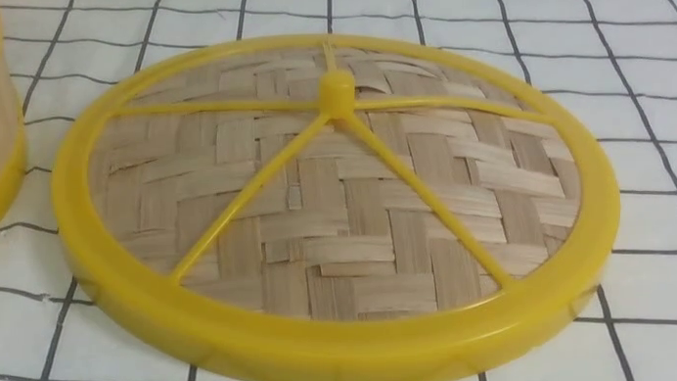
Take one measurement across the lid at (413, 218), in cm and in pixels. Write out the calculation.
Real span ≈ 22.2 cm
Edges: (53, 197), (618, 230)
Span in the image = √((618 − 53)² + (230 − 197)²) = 566 px
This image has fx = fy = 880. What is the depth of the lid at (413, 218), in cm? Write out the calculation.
Distance = focal length × real span / span in the image = 880 × 22.2 / 566 = 34.5 cm
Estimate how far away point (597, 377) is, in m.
0.310
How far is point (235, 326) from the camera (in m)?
0.304
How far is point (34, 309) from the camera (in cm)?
34.1
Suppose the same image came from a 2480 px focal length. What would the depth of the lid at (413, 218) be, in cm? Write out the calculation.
Distance = focal length × real span / span in the image = 2480 × 22.2 / 566 = 97.3 cm
